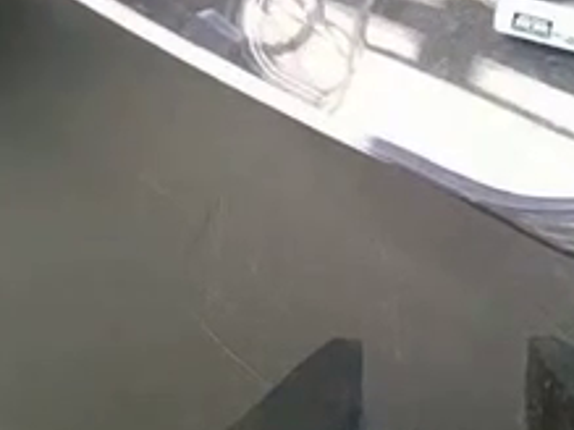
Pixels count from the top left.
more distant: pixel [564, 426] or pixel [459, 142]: Pixel [459, 142]
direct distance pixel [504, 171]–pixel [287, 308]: 7.2 cm
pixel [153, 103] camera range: 27.9 cm
